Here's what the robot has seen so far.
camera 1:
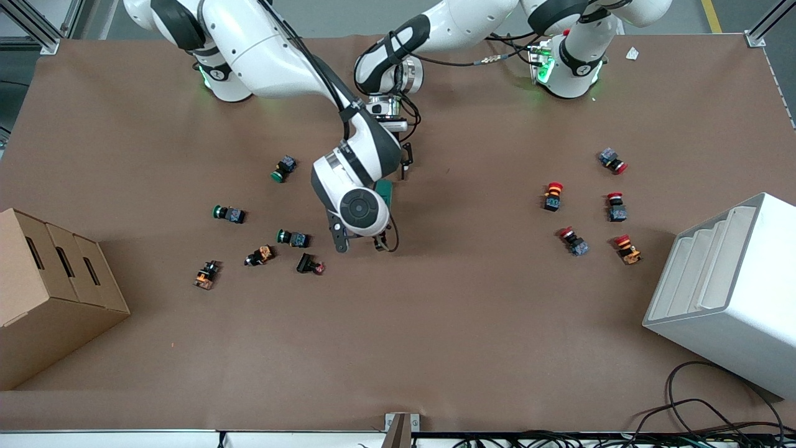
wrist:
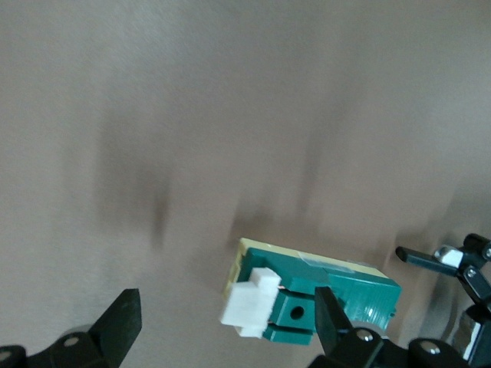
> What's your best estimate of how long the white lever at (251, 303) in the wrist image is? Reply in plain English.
Approximately 1.6 inches.
